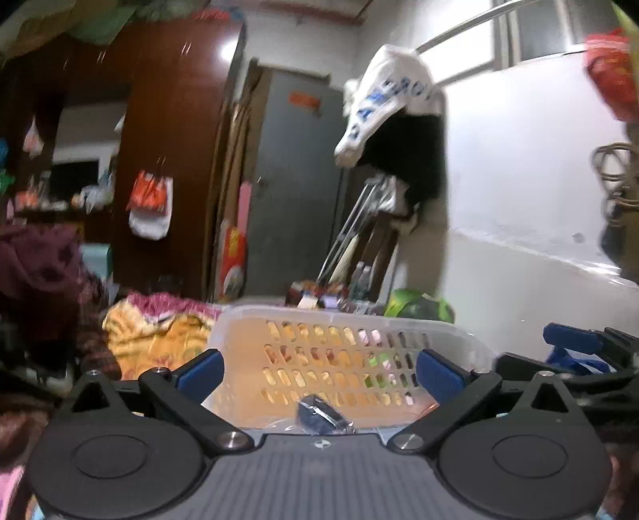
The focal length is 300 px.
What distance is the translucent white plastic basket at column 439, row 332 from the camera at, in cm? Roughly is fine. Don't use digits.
thirty-three centimetres
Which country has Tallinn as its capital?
Tallinn is the capital of Estonia.
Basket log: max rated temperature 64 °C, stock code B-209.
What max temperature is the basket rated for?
The basket is rated for a maximum of 64 °C.
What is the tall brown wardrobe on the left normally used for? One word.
Storage
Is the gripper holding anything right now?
No, the blue-tipped jaws are wide open and don't appear to be gripping anything.
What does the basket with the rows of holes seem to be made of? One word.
Plastic
